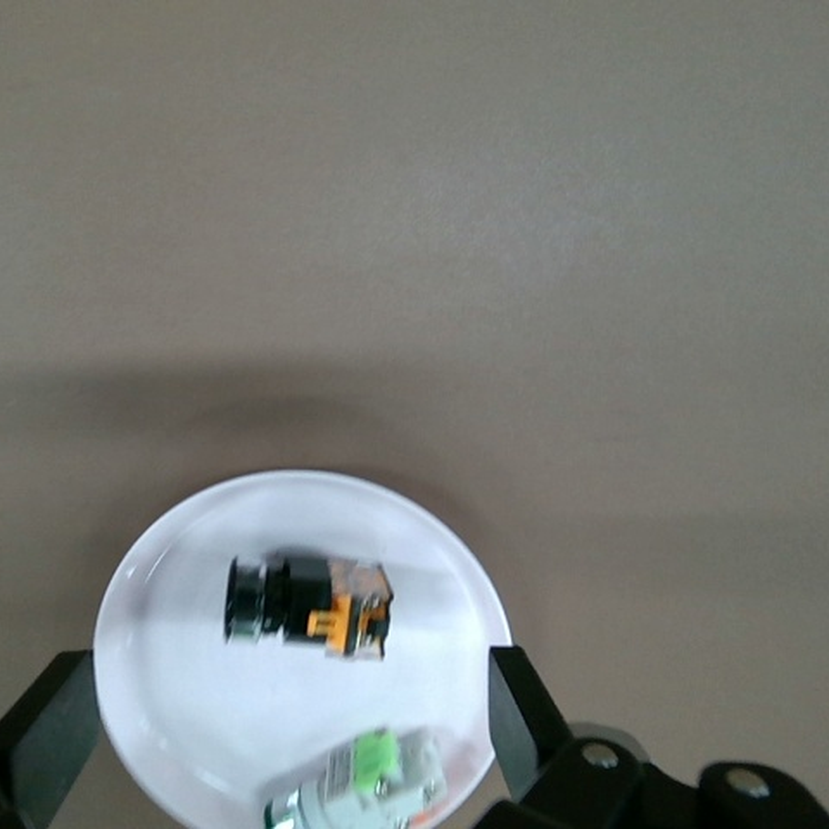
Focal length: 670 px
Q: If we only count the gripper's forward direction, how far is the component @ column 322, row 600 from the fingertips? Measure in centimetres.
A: 10 cm more.
